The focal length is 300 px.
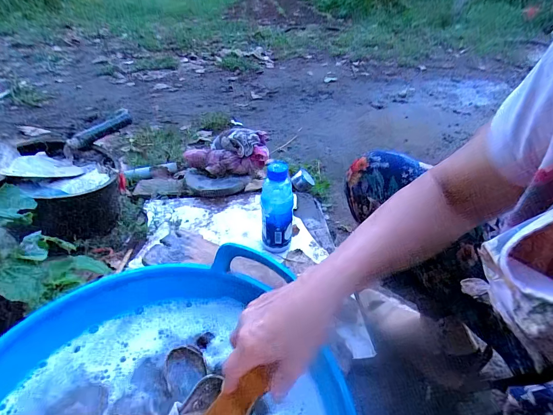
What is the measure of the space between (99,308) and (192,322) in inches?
4.87

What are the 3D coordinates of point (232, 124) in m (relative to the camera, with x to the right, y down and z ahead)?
(-0.223, -0.414, 1.493)

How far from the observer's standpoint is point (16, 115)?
1.579 meters

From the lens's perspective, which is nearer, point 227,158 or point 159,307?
point 159,307

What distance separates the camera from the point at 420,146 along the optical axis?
52.44 inches

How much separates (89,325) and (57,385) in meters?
0.072

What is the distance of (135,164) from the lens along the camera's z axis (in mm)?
1060

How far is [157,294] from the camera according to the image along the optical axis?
16.95 inches

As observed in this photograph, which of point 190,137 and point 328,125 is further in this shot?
point 328,125

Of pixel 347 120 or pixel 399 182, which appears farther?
pixel 347 120

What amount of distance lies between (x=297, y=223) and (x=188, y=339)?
0.431 metres

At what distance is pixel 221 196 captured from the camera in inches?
34.39

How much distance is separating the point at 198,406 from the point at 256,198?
0.601m

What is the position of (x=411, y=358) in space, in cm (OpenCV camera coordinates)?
(24.7, 27.7, 54.8)

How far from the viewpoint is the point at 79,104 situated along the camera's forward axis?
1655mm

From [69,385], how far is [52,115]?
5.737ft

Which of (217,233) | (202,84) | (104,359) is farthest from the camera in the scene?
(202,84)

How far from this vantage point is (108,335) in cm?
39.8

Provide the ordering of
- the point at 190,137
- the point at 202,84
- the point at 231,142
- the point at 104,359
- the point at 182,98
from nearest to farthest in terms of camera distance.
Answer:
the point at 104,359, the point at 231,142, the point at 190,137, the point at 182,98, the point at 202,84

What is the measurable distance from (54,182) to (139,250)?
22.5 cm

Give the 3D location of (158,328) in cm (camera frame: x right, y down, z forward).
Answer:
(-16.1, 16.4, 40.6)

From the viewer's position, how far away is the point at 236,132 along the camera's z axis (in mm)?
884

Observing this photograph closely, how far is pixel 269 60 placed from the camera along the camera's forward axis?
2556 mm
